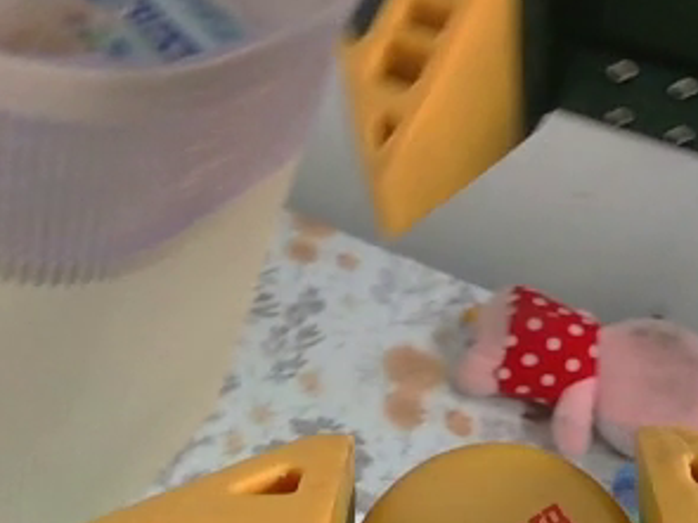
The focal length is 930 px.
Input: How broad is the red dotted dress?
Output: 2.6 inches
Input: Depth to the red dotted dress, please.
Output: 25.5 inches
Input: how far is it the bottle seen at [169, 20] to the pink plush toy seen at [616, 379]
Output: 14.9 inches
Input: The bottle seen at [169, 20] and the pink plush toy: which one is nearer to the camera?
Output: the bottle
